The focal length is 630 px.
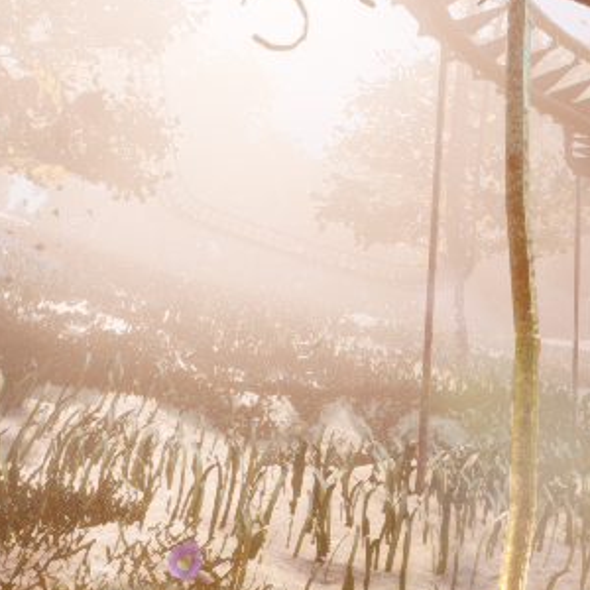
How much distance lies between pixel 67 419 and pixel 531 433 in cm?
1318

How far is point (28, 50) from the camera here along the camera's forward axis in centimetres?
2733

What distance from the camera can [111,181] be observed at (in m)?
27.3

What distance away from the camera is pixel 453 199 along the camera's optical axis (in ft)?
97.3

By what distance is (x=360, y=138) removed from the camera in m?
31.4

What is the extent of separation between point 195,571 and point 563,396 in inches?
827

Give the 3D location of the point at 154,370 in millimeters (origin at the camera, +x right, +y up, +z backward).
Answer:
(-4325, -2352, -22282)

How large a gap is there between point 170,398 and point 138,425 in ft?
6.73

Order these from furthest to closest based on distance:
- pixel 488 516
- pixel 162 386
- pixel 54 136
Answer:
pixel 54 136, pixel 162 386, pixel 488 516

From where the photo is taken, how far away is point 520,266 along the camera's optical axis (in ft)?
7.38

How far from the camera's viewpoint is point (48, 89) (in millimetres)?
23205

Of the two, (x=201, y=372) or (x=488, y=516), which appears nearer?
(x=488, y=516)

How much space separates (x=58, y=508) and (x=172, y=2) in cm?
2530

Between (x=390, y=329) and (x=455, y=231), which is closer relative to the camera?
(x=455, y=231)

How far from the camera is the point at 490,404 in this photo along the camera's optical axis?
2073 centimetres

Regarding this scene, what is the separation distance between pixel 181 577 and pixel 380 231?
94.5 feet

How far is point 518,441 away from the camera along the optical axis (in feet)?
7.26

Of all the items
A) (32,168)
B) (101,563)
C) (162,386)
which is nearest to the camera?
(101,563)

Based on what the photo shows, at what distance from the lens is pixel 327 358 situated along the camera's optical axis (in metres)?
28.6

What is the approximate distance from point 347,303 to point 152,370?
46.8 metres

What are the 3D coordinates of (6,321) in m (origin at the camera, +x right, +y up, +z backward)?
(-9.34, -0.72, -23.74)

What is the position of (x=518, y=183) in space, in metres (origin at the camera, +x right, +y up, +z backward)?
(0.86, 0.43, -2.27)
